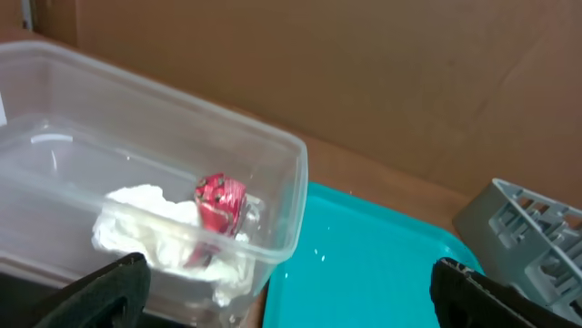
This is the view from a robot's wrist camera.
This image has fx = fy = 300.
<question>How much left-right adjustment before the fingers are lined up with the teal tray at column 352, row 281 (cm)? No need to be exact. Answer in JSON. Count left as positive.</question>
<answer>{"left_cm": -7}</answer>
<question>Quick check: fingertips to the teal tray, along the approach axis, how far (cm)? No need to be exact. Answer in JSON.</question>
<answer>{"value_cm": 17}</answer>
